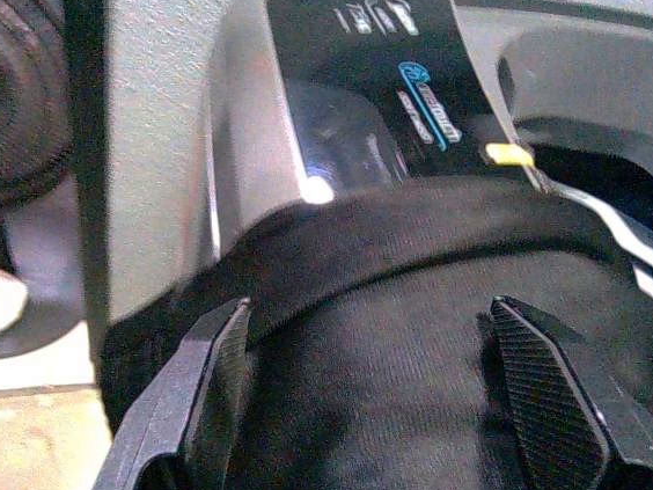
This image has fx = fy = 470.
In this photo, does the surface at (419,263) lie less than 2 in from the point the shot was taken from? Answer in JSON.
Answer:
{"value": false}
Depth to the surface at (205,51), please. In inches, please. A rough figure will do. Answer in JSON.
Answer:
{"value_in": 16}
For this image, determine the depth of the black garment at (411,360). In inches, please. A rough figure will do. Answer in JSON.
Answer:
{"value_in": 4}
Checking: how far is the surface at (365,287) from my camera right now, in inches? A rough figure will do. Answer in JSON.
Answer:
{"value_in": 5}
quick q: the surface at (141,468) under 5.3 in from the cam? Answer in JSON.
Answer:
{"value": true}
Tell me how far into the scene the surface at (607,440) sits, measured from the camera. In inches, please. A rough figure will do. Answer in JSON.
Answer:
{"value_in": 3}
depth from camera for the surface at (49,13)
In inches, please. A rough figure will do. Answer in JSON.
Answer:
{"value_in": 20}
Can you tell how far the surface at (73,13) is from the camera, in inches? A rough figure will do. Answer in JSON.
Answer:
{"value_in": 14}
